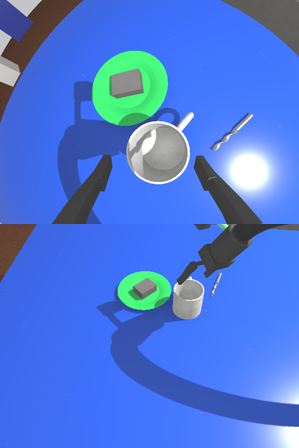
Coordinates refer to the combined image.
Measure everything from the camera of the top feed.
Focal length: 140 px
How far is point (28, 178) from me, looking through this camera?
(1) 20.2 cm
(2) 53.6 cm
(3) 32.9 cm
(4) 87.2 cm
(3) 32.9 cm
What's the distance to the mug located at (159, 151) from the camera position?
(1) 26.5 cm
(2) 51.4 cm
(1) 26.5 cm
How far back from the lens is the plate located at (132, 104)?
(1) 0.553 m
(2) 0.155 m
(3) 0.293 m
(3) 0.293 m
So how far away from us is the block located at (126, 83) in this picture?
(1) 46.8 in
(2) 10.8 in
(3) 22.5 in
(2) 10.8 in
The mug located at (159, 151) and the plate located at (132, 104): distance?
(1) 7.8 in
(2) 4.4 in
(2) 4.4 in
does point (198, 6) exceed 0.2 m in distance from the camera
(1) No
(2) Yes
(2) Yes
